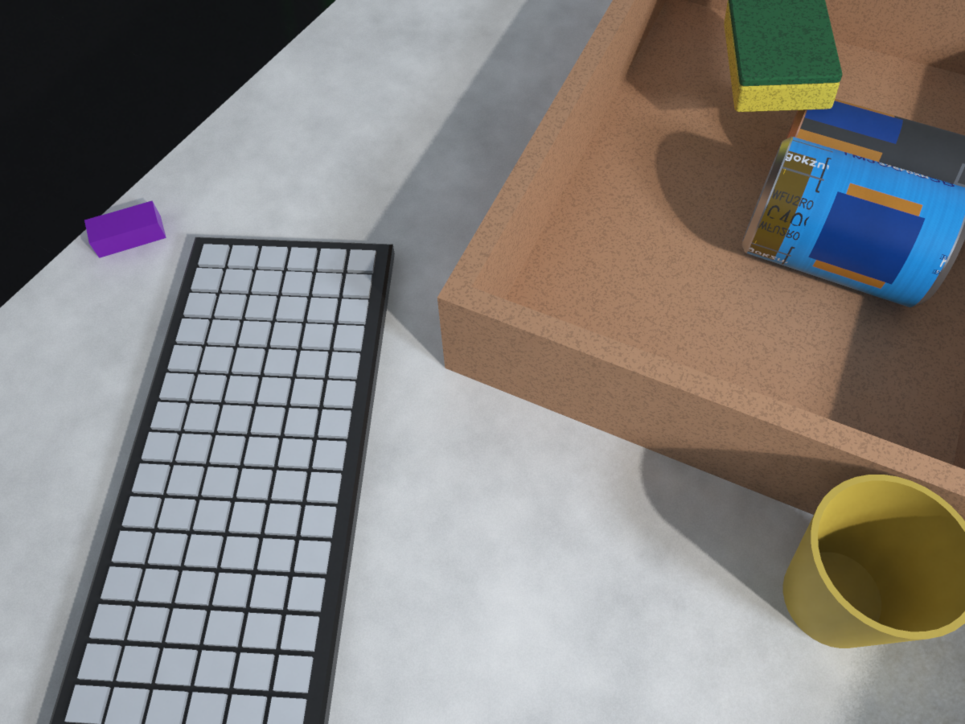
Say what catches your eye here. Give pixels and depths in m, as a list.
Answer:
- keyboard (239,495): 0.434 m
- can (857,222): 0.457 m

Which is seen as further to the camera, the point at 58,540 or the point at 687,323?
the point at 687,323

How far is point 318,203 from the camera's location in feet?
1.830

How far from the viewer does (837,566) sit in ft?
1.387

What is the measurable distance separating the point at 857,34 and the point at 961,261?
209 mm

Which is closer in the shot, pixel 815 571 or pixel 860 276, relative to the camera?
pixel 815 571

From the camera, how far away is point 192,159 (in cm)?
58.0

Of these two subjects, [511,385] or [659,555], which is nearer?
[659,555]

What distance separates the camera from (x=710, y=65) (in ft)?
2.026

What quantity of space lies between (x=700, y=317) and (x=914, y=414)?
13.3cm

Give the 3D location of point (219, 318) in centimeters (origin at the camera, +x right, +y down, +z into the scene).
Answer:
(-16.1, -2.7, 49.4)

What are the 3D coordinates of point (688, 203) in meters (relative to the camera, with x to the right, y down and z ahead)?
(0.140, -0.107, 0.549)

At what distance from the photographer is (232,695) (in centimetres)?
38.3

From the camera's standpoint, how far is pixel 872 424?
46.5 cm

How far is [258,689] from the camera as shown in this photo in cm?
38.5

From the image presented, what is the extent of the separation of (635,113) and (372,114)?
0.194 metres

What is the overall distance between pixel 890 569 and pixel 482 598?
20.6cm

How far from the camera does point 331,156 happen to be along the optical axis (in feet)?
1.903
